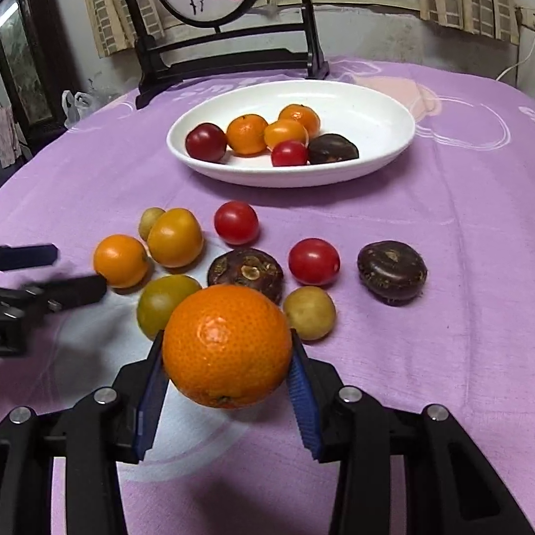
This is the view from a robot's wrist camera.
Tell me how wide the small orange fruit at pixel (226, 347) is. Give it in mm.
~42 millimetres
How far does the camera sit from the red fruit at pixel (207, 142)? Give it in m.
~0.254 metres
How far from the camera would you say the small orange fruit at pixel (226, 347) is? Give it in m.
~0.085 metres
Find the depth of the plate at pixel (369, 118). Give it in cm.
~29.4 centimetres
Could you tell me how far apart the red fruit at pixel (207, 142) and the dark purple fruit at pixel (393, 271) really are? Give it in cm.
~18.9 centimetres
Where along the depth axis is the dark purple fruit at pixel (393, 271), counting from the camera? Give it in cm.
~14.6 centimetres
